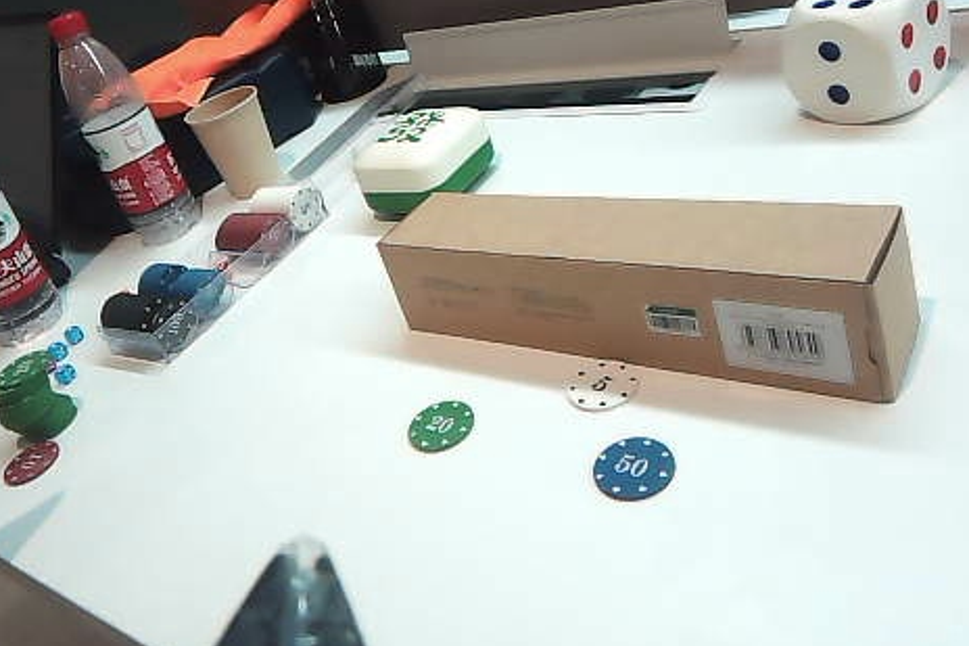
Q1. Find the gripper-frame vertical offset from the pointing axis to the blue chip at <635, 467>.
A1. Down: 265 mm.

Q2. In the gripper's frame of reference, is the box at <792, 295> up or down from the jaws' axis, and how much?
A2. Down: 187 mm.

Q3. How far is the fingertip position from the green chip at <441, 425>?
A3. 441 mm.

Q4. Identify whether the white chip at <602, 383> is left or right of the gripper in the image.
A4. Right.

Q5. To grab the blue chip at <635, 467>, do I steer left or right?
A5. Right.

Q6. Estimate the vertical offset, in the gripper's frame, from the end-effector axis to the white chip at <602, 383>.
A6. Down: 274 mm.

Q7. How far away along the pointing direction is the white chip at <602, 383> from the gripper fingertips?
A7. 319 mm.

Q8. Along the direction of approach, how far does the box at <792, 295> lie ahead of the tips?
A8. 286 mm.

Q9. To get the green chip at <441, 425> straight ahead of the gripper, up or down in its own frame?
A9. Down.

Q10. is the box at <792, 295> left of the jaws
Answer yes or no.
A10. No.

